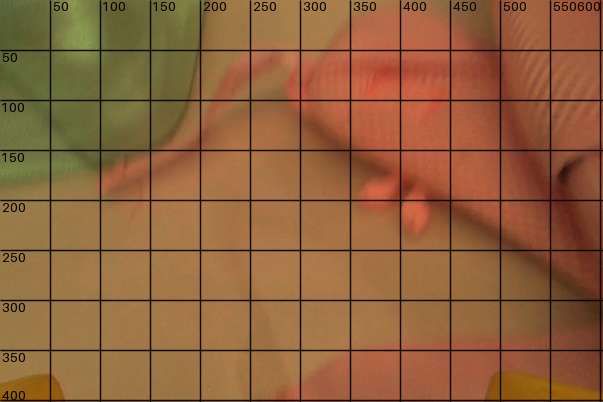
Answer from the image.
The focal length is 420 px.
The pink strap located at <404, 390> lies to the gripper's right.
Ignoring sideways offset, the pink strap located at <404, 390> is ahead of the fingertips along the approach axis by three centimetres.
